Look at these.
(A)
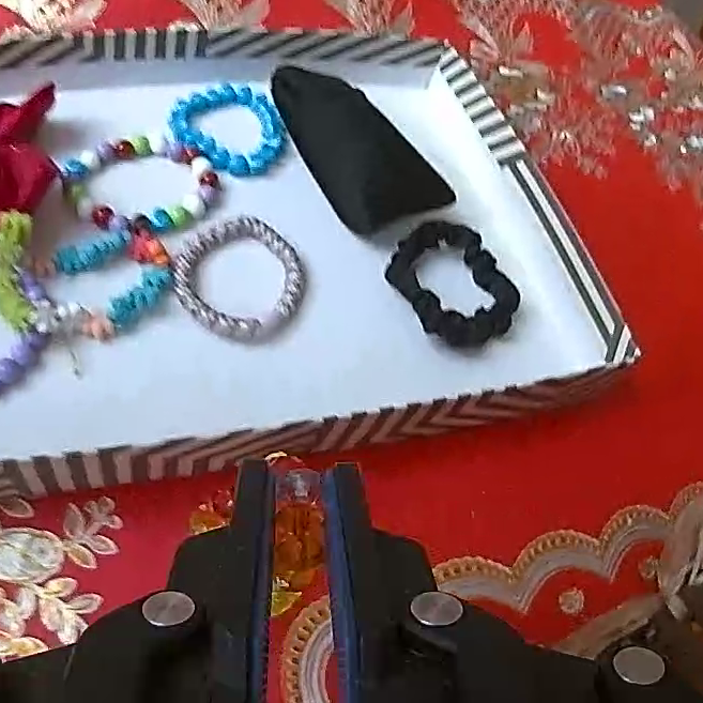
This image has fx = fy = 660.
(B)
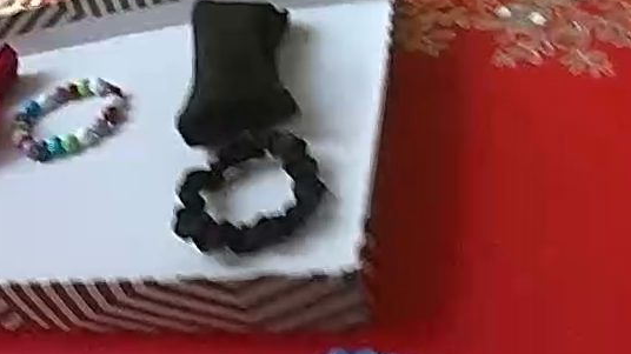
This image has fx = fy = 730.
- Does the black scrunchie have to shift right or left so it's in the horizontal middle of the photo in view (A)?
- Left
